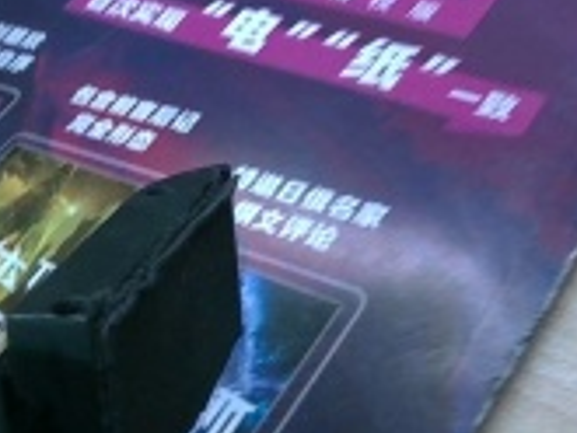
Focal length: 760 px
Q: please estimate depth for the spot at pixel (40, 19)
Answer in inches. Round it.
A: 7 in from the camera.
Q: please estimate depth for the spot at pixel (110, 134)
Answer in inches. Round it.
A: 6 in from the camera.
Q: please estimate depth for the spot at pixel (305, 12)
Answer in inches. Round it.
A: 6 in from the camera.
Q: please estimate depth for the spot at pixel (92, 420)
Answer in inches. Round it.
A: 3 in from the camera.
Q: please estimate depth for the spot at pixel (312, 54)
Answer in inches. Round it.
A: 6 in from the camera.
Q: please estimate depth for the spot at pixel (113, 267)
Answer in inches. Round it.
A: 3 in from the camera.
